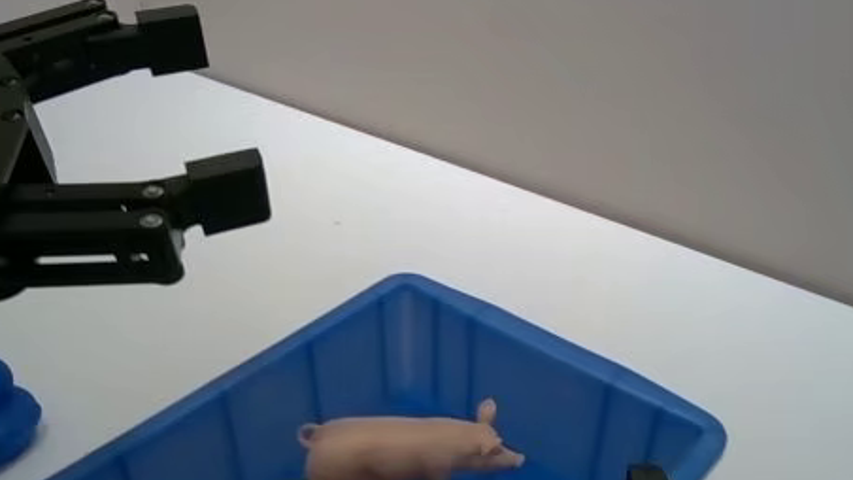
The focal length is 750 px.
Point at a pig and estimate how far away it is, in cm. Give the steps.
Pixel: (357, 454)
Endpoints: (308, 478), (510, 451)
Span in pixels = √((510 - 308)² + (478 - 451)²) = 204 px
True span ≈ 8.7 cm
Distance from the camera = focal length × true span / span in pixels = 750 × 8.7 / 204 = 32.0 cm
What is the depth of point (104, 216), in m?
0.17
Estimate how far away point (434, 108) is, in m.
0.63
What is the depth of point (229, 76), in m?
0.80
